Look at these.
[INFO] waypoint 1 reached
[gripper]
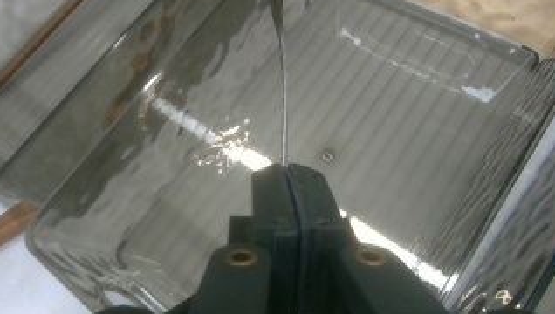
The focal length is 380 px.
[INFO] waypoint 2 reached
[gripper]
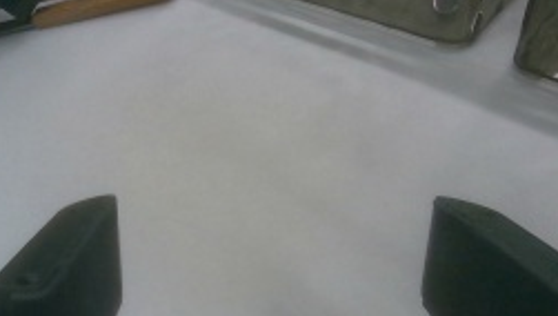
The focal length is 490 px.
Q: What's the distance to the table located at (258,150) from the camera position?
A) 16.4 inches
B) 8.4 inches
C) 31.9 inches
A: B)
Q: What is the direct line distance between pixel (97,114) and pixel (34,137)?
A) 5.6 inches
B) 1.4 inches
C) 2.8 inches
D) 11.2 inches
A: B)
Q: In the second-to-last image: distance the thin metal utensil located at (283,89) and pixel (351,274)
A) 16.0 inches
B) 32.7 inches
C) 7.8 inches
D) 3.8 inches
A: C)
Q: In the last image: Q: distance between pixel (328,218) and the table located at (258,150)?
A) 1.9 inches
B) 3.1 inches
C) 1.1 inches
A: A)
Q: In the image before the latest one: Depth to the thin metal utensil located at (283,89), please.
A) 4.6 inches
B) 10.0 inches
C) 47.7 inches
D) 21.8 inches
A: B)
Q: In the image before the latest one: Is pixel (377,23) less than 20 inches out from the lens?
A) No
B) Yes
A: B)
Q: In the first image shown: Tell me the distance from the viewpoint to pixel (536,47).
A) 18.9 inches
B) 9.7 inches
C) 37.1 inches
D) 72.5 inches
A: B)
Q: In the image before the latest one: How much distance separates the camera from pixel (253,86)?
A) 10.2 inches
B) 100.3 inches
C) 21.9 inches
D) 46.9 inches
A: A)
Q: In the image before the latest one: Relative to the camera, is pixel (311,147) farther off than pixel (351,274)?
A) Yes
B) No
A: A)
